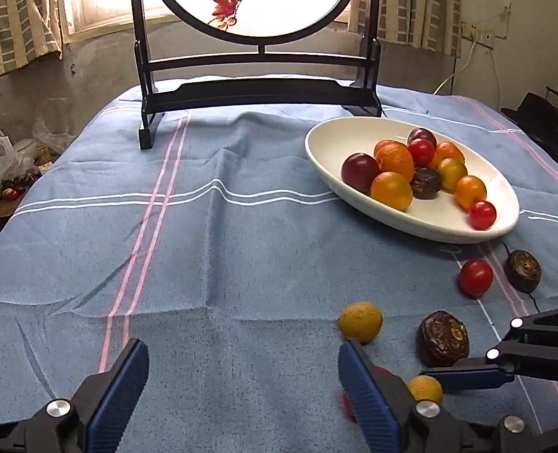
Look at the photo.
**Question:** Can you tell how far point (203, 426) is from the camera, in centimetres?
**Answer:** 14.5 centimetres

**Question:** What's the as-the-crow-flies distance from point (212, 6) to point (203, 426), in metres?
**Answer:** 0.471 metres

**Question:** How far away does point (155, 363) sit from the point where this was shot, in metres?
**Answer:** 0.171 metres

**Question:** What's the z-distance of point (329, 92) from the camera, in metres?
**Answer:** 0.482 metres

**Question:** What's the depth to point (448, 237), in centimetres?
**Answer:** 24.5 centimetres

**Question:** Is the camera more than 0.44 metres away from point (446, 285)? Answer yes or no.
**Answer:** No

